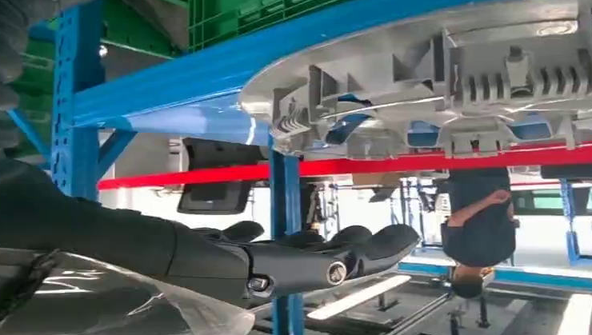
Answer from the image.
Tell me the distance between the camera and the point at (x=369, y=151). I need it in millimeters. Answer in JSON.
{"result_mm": 462}
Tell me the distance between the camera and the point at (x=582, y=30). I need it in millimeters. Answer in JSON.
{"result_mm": 164}
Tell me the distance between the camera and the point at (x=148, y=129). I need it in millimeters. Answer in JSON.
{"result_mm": 431}
